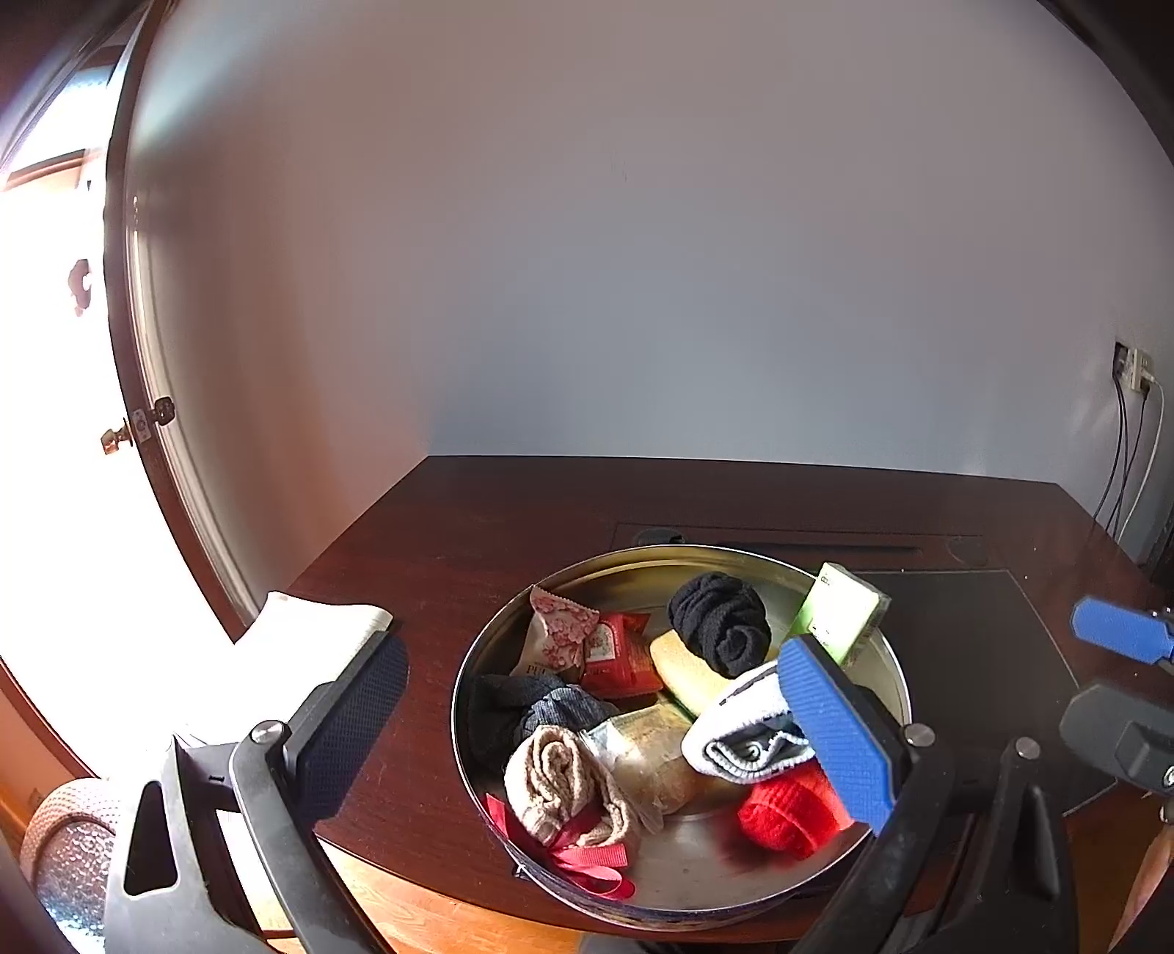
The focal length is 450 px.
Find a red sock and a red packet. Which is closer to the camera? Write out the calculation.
Red sock: pixel (789, 812), depth ≈ 15.4 cm
Red packet: pixel (620, 654), depth ≈ 29.6 cm
Comparison: 15.4 < 29.6
Closer to the camera: red sock
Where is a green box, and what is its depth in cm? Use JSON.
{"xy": [844, 610], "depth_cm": 23.7}
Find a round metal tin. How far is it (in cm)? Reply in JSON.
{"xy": [469, 660], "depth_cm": 25.3}
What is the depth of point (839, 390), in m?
0.545
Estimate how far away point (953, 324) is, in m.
0.448
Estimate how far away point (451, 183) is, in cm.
50.3
